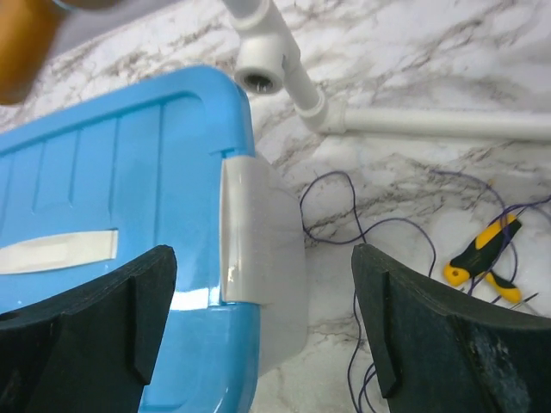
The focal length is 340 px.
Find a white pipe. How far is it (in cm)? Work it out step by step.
Location: (519, 126)
Opposite edges: (446, 136), (447, 111)
Size in pixels = sqrt((447 - 446)^2 + (136 - 111)^2) = 25 px
Actual size: about 2.3 cm
Distance from the camera = focal length * actual size / size in pixels = 340 * 2.3 / 25 = 31.3 cm
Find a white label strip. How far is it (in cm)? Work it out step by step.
Location: (60, 251)
Opposite edges: (56, 234), (61, 268)
Size in pixels = sqrt((61 - 56)^2 + (268 - 234)^2) = 34 px
Actual size: about 2.6 cm
Distance from the camera = focal length * actual size / size in pixels = 340 * 2.6 / 34 = 26.0 cm
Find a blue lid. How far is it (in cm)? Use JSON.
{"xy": [126, 161], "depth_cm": 23.6}
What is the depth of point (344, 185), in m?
0.36
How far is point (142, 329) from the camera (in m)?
0.11
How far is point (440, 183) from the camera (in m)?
0.32
